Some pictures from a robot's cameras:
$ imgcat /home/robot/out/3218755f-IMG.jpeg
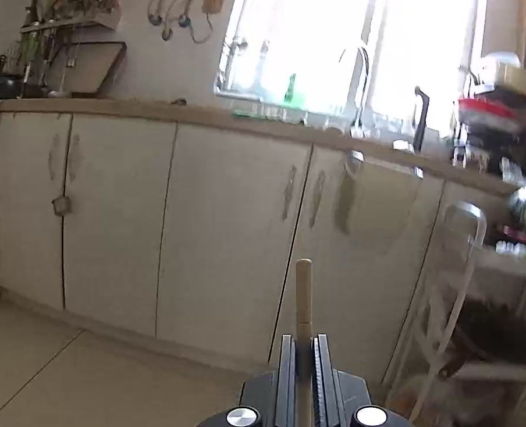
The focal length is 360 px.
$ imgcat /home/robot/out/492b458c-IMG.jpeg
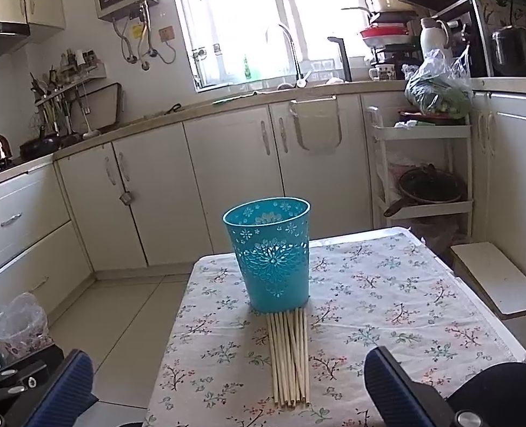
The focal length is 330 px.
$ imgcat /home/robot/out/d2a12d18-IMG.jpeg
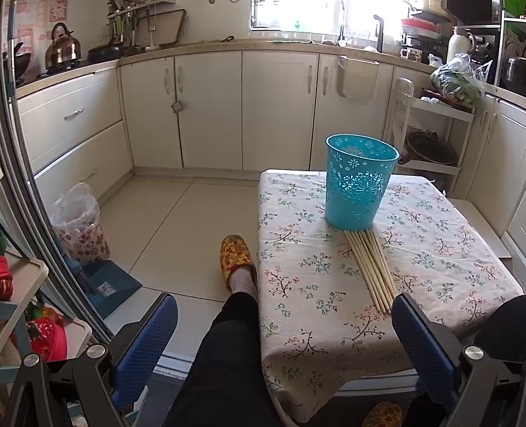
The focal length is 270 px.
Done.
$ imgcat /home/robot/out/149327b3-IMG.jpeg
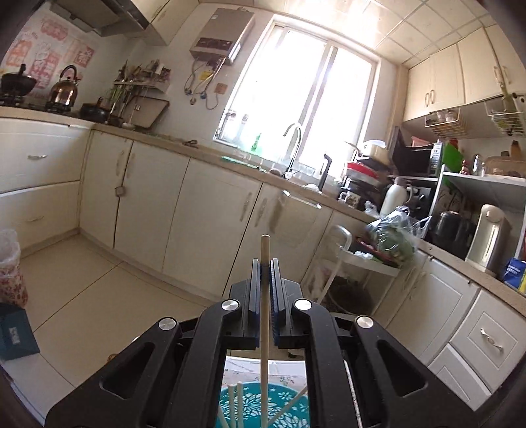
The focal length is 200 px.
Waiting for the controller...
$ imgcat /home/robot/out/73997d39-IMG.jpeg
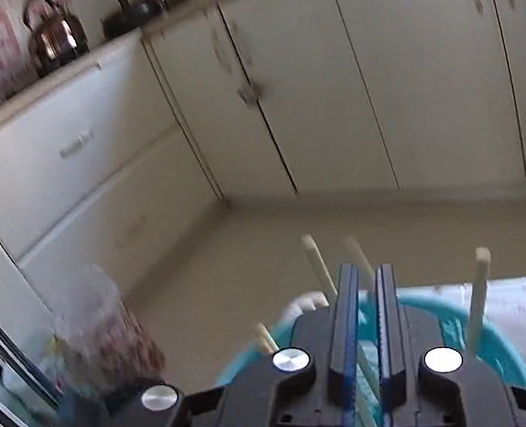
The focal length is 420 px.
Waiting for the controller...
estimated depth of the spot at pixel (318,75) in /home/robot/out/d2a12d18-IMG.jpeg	114.5 cm
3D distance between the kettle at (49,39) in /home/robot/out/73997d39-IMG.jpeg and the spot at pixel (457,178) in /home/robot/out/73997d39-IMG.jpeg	146.1 cm
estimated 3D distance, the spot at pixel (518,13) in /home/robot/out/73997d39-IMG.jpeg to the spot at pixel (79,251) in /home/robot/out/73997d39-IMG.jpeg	133.9 cm
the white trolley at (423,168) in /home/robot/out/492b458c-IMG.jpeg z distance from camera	120.7 cm
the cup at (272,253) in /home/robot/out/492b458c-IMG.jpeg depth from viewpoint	47.9 cm
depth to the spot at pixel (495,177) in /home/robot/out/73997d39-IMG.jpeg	97.1 cm
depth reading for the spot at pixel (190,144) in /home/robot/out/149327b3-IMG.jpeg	135.0 cm
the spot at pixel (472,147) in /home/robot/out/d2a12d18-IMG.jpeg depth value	91.6 cm
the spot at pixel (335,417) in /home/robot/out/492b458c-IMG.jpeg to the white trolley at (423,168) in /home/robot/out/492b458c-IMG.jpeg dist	113.5 cm
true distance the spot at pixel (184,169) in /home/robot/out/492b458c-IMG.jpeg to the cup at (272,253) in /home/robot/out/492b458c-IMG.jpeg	105.4 cm
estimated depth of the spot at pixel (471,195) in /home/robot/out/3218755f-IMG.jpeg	86.8 cm
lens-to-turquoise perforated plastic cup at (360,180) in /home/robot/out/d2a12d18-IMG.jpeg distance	42.6 cm
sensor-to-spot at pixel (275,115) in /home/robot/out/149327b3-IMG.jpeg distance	143.6 cm
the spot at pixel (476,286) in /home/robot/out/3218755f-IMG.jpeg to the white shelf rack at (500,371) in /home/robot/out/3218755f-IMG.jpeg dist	25.5 cm
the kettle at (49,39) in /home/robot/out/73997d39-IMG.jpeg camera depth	132.4 cm
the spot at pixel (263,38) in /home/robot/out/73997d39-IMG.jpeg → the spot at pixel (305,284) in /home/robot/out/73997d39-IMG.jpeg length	68.7 cm
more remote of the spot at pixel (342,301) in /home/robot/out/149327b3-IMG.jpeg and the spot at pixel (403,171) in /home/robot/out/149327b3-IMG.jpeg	the spot at pixel (403,171) in /home/robot/out/149327b3-IMG.jpeg
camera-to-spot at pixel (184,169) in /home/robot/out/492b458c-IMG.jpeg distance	143.8 cm
